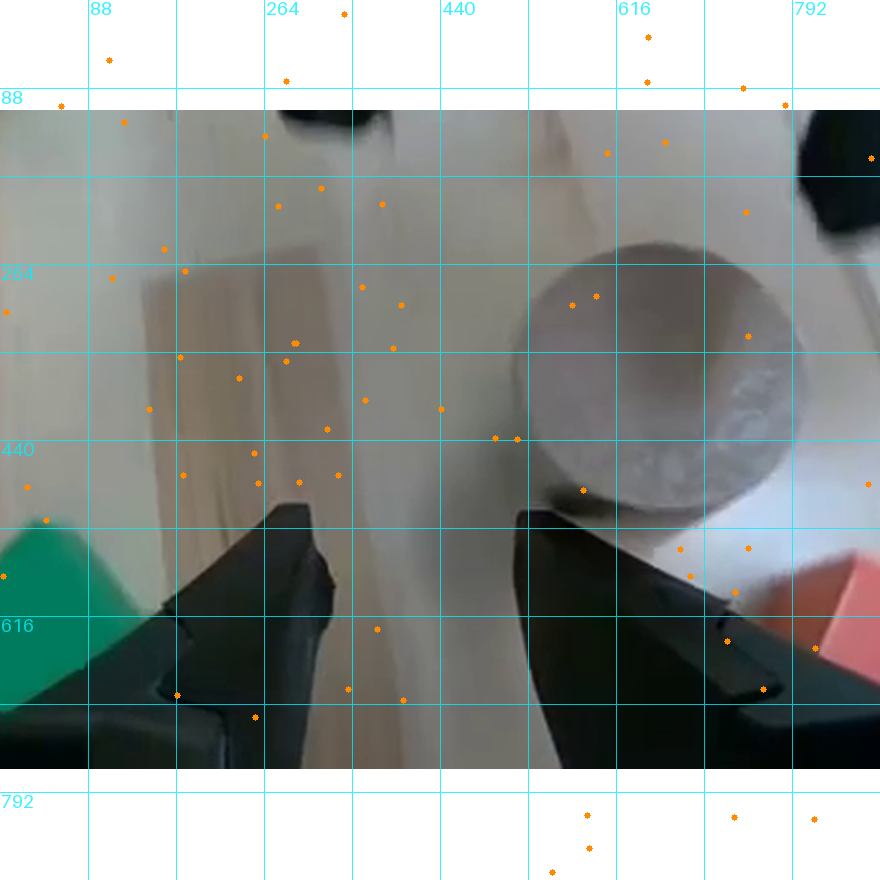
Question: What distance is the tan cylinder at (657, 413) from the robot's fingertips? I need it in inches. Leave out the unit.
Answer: 1.5

